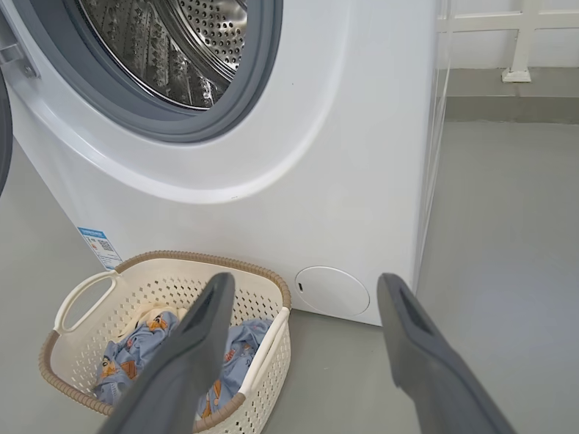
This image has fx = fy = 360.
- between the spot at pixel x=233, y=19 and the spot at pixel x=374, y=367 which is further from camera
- I'd go with the spot at pixel x=233, y=19.
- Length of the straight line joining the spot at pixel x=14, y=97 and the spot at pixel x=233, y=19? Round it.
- It comes to 37cm.
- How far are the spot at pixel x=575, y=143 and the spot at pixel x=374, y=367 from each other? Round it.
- About 75cm.
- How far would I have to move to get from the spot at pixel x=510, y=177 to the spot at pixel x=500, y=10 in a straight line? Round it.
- roughly 47cm
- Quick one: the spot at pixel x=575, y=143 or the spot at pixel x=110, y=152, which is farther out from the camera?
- the spot at pixel x=575, y=143
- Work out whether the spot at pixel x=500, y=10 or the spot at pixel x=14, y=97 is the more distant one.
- Probably the spot at pixel x=500, y=10.
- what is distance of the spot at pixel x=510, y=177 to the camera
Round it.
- 76cm.
